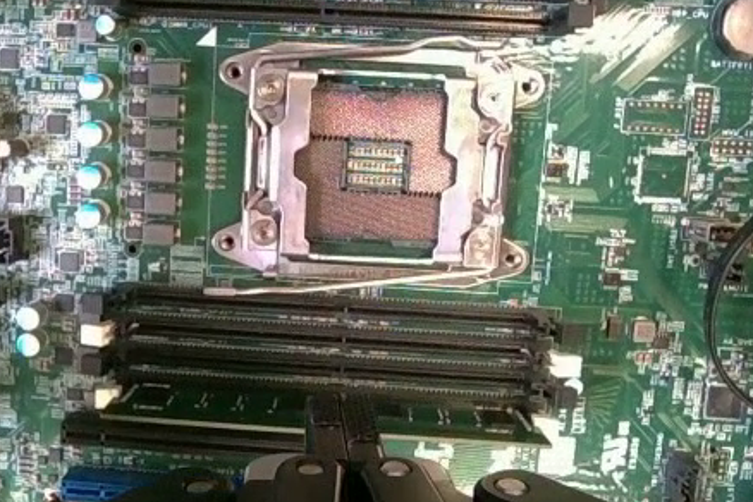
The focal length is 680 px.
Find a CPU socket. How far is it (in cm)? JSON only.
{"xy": [380, 143], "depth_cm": 21.6}
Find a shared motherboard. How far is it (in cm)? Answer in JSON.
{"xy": [269, 138], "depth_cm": 21.4}
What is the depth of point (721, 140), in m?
0.211
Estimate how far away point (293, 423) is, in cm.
20.7
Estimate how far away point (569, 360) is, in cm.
20.6
